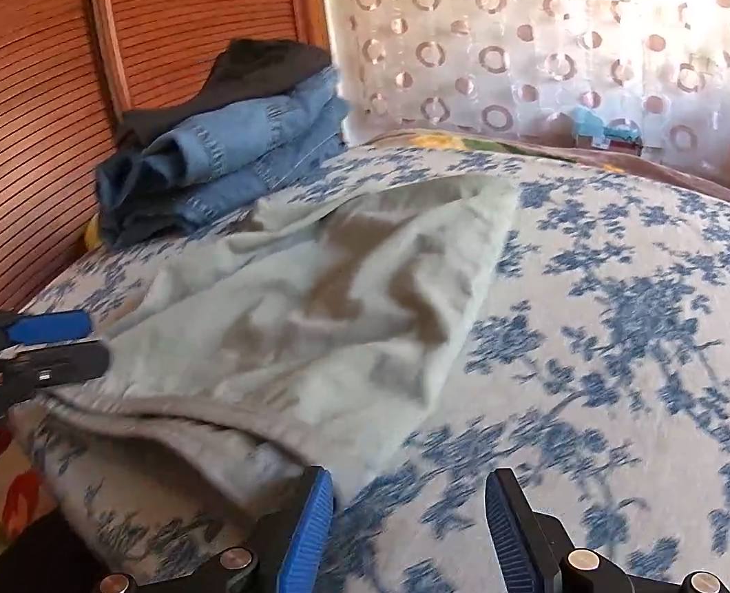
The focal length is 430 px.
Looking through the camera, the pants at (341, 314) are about 20.7 cm away.
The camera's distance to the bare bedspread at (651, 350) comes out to 17.9 cm.
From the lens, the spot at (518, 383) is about 17.6 cm away.
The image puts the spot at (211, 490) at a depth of 15.3 cm.
